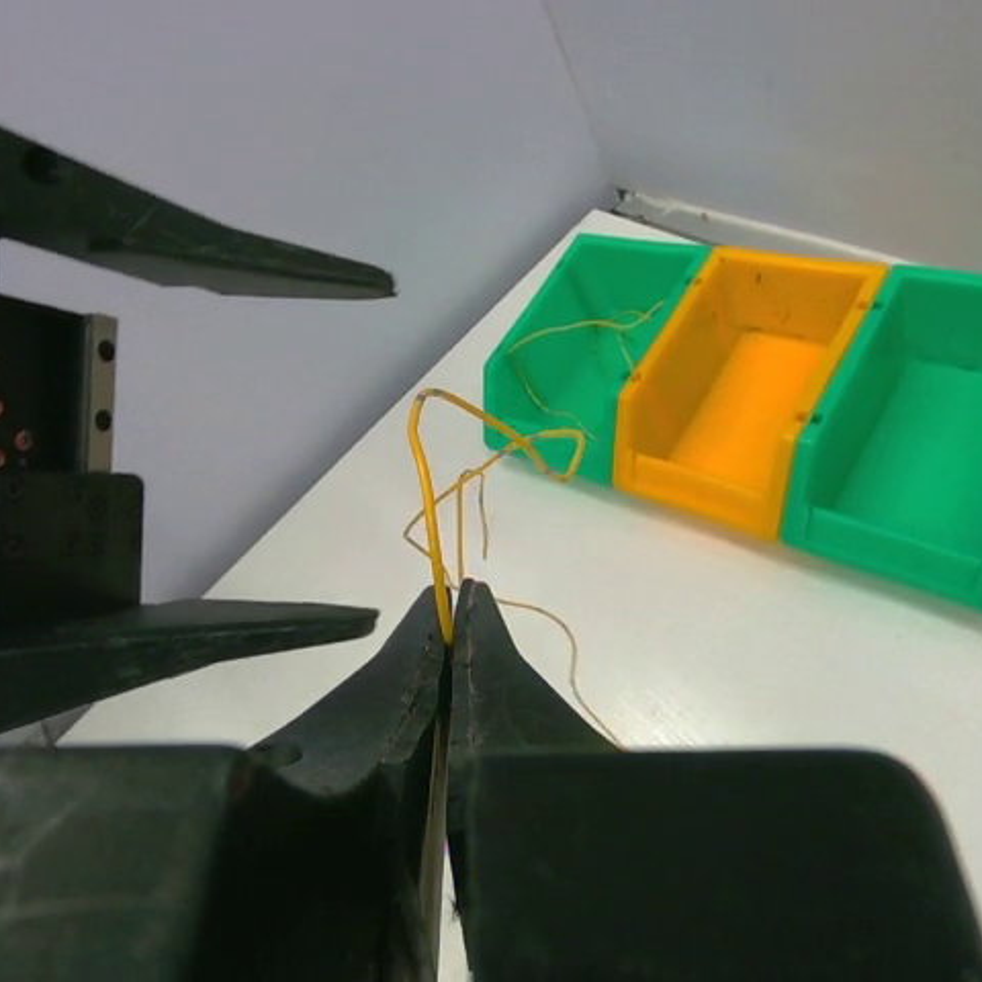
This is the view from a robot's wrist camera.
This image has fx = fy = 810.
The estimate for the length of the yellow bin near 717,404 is eighteen centimetres.
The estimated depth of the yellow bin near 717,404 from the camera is fifty-nine centimetres.
